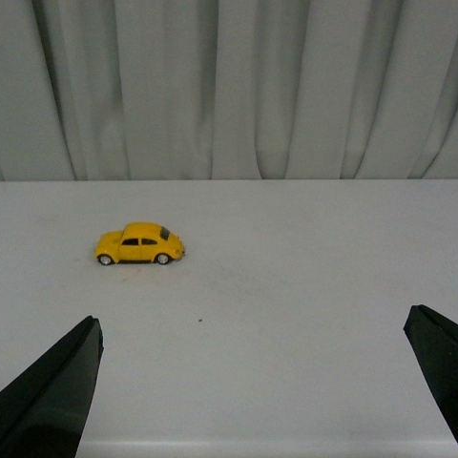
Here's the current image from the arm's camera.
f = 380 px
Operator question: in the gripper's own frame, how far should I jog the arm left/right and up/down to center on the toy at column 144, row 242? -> 8.8 centimetres left / 18.0 centimetres down
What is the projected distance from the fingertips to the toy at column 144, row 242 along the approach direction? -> 33.2 centimetres
